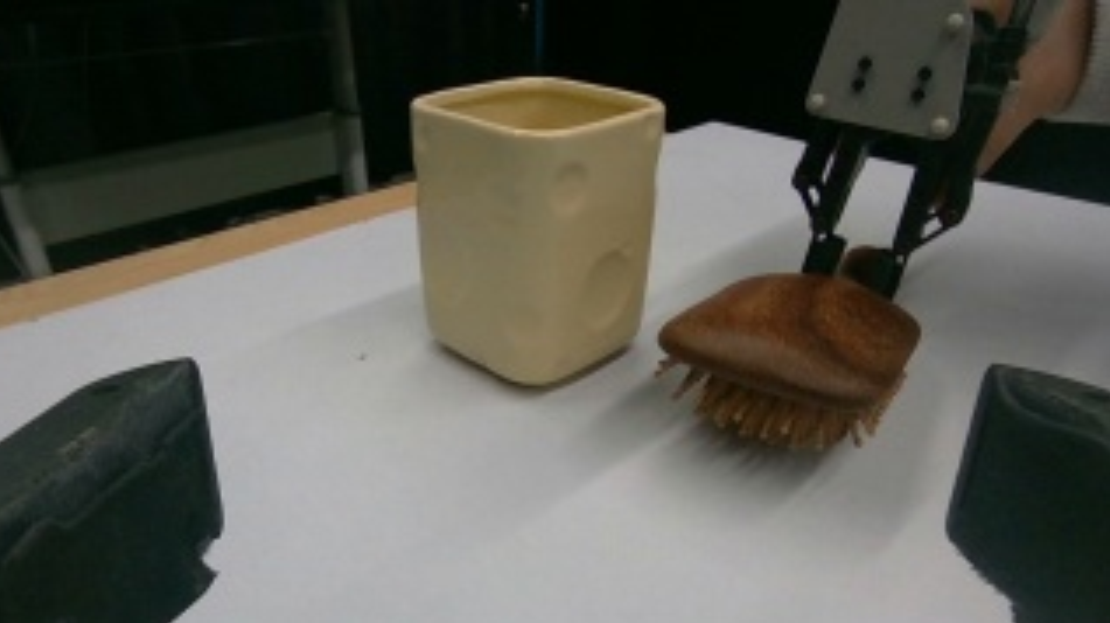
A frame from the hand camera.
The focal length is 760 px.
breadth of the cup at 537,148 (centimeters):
9.7
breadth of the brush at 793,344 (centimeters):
8.5
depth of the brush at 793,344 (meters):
0.261
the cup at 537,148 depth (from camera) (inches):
10.5
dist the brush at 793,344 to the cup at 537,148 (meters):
0.112
